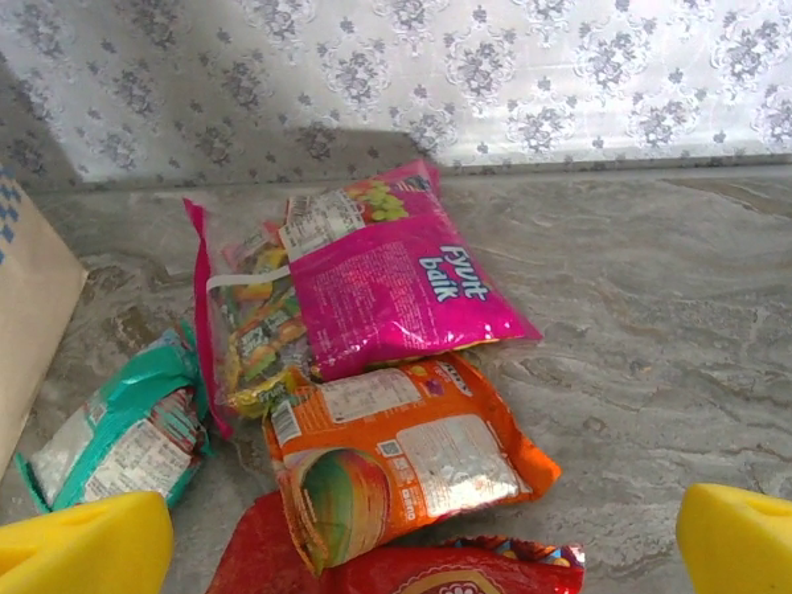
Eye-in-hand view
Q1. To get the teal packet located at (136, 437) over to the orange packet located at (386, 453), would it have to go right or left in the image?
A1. right

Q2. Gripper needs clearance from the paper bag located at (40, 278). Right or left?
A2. right

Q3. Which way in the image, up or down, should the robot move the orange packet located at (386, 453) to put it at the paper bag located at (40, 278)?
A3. up

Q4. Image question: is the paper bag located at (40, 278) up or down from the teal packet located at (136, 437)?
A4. up

